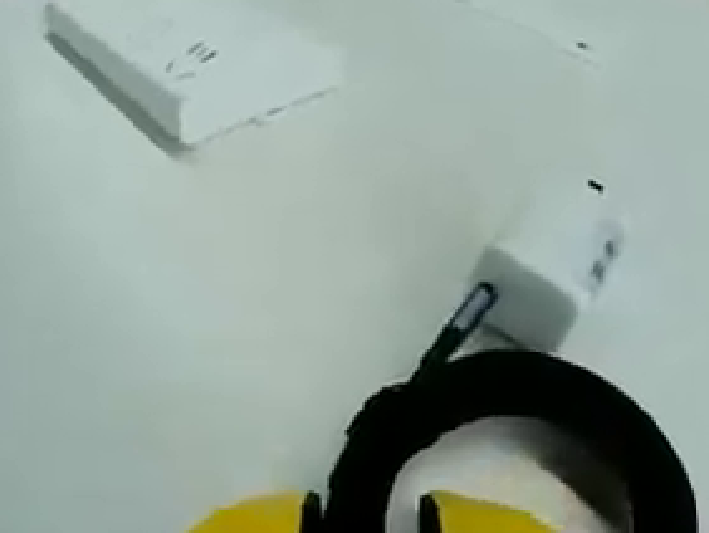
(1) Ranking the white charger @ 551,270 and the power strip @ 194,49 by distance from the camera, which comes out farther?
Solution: The power strip.
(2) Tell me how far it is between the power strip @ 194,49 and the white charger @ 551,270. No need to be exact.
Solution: Approximately 19 cm.
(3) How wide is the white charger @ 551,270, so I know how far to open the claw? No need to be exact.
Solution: Approximately 3 cm.
